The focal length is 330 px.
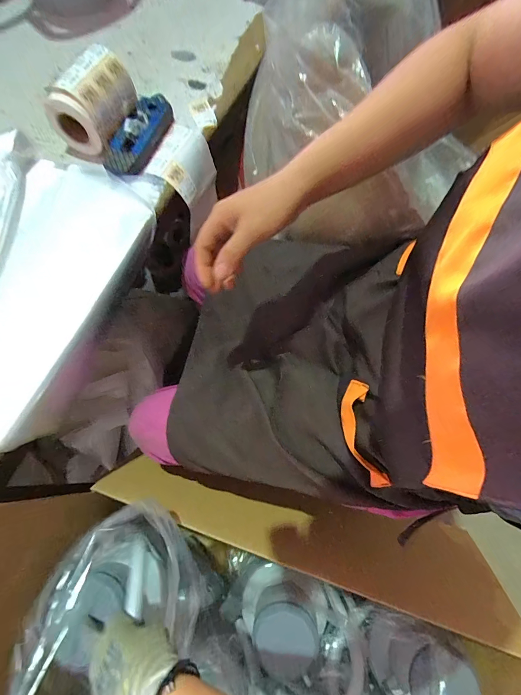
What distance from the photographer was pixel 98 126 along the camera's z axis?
0.468 metres

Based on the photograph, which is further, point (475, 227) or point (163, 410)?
point (163, 410)

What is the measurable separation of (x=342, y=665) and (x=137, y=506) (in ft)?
1.474

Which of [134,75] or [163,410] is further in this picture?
[134,75]

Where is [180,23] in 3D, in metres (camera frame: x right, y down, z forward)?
(-0.146, -0.569, 0.621)

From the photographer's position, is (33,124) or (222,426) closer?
(222,426)

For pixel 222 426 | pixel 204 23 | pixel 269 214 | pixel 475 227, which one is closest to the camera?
pixel 475 227

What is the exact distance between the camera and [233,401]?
0.471m

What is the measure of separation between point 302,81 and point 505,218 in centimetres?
37.1

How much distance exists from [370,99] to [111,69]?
0.354m

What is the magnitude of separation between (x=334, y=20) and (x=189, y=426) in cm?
56.1

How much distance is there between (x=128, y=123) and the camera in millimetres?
494

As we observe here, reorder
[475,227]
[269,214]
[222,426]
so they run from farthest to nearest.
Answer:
[222,426], [269,214], [475,227]

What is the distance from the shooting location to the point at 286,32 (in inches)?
17.99

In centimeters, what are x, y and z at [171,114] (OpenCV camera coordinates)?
(-14.2, -35.6, 53.2)

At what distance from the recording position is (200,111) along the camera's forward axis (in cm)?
55.3

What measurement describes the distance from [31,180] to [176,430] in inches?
15.96

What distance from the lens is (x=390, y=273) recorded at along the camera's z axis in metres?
0.452

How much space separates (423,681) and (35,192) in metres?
0.933

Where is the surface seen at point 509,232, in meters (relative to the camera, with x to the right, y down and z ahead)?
(0.147, -0.066, 0.207)

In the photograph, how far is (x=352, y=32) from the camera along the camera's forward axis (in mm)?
448

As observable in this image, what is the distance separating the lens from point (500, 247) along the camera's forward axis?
8.15 inches

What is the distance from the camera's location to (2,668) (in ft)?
1.928
